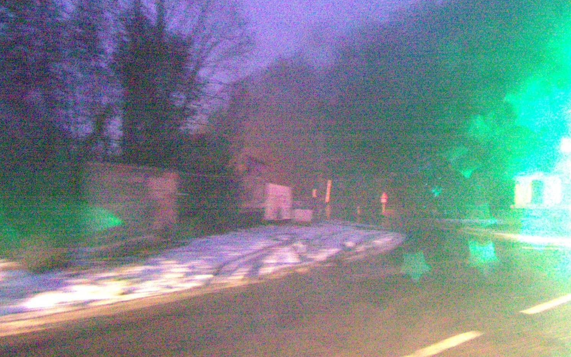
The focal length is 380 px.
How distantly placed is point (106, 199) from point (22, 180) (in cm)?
598

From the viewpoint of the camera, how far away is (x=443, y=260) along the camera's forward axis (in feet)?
30.0

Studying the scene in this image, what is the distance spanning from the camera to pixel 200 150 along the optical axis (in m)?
21.0

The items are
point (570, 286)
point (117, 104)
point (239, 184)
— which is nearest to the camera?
point (570, 286)

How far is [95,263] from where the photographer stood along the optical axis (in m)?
6.79

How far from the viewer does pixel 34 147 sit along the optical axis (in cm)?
1102

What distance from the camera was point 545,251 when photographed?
1122 centimetres

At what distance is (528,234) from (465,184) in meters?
32.5

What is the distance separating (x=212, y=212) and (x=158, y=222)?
131 inches

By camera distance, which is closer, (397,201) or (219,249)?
(219,249)

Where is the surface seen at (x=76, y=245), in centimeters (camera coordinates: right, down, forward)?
(-437, 136, 811)

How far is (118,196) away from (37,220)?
1.86m

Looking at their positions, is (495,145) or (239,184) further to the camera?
(495,145)

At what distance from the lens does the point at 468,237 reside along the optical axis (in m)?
15.6

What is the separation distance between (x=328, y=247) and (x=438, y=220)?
21.8 m

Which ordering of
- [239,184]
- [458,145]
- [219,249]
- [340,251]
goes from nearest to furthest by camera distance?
[219,249] → [340,251] → [239,184] → [458,145]

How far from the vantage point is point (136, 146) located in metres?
21.5

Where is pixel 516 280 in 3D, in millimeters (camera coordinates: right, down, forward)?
(4362, 1846, 6864)

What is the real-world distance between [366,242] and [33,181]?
10.8 metres

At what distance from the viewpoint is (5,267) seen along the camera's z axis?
6426mm

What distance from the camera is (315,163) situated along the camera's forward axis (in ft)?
76.3

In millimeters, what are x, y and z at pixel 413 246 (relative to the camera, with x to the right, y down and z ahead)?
(4137, 2103, 11958)

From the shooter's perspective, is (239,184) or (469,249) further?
(239,184)
